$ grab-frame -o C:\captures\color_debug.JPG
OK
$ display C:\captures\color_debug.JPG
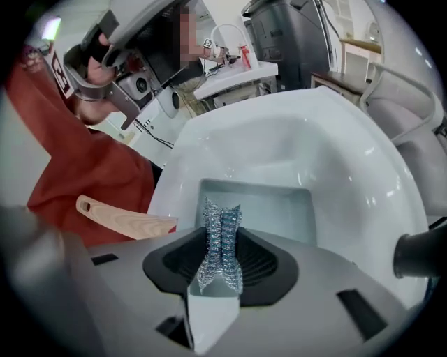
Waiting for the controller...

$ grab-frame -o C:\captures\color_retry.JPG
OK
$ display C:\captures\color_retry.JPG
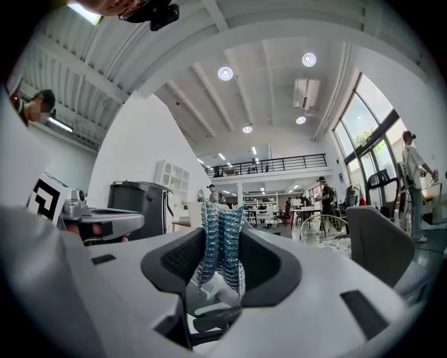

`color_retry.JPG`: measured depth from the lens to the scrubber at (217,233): 9.4 cm
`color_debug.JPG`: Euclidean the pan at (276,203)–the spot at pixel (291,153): 11.0 cm
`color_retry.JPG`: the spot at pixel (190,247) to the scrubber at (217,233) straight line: 2.9 cm
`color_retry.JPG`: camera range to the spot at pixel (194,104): 396.3 cm
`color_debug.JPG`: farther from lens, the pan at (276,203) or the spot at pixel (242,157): the spot at pixel (242,157)
